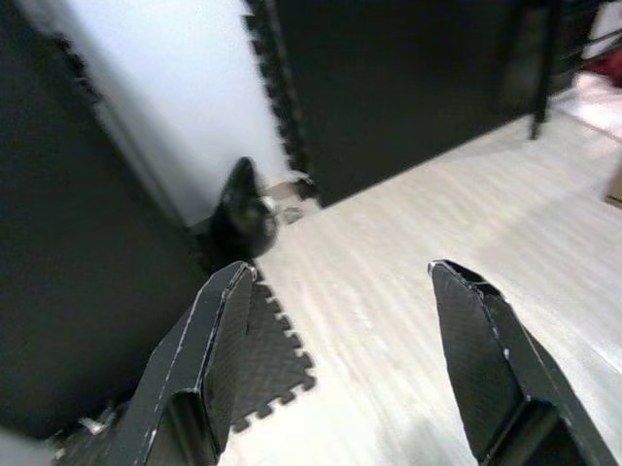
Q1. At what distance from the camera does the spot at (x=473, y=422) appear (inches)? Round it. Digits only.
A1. 3

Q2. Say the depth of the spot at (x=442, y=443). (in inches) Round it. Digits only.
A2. 28

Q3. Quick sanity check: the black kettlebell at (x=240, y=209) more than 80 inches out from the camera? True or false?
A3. false

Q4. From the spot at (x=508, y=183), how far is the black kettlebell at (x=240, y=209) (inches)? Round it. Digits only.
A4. 28

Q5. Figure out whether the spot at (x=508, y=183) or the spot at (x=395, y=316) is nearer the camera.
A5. spot at (x=395, y=316)

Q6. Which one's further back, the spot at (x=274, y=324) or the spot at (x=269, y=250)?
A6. spot at (x=269, y=250)

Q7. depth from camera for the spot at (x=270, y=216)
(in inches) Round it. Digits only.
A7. 42

